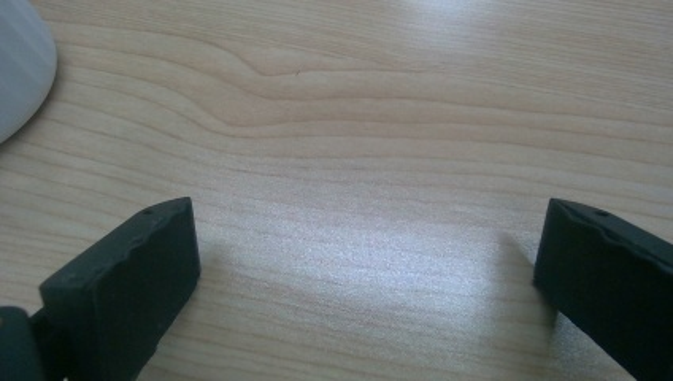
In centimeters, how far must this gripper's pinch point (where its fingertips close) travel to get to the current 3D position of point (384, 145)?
2.3

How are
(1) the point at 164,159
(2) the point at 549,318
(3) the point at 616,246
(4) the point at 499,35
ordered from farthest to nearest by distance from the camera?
1. (4) the point at 499,35
2. (1) the point at 164,159
3. (2) the point at 549,318
4. (3) the point at 616,246

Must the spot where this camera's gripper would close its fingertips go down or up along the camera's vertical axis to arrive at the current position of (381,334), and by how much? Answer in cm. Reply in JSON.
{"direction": "down", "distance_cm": 3.1}

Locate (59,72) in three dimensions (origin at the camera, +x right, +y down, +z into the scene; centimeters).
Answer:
(-10.6, -4.5, 13.1)

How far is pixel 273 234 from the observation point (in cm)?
10.2

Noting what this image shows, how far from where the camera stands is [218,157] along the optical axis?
11.4 cm

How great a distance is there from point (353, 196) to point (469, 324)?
0.158 feet

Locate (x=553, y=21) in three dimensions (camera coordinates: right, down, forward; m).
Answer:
(0.090, -0.070, 0.142)

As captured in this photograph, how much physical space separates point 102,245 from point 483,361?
0.090 meters

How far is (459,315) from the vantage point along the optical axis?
0.092 metres

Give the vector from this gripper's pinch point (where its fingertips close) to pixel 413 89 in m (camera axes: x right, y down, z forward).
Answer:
(0.020, -0.043, 0.014)

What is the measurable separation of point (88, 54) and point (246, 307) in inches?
4.74

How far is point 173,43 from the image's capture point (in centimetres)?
13.8

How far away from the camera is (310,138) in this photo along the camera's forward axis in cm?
11.7

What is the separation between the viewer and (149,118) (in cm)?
12.1

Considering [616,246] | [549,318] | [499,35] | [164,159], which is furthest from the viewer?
[499,35]

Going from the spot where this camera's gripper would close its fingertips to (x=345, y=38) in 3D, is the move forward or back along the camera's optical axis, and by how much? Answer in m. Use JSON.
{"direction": "forward", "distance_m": 0.026}

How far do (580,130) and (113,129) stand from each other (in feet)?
0.531

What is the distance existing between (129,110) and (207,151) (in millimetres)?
36

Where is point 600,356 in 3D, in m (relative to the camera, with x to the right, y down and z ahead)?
(0.068, 0.043, 0.088)

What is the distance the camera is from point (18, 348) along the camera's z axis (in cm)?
4.4

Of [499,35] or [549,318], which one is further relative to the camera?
[499,35]

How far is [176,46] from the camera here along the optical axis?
0.137m

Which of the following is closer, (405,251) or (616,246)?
(616,246)

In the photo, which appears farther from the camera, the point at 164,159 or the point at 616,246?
the point at 164,159

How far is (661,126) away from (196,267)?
6.21 inches

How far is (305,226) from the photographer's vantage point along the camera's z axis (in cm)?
10.3
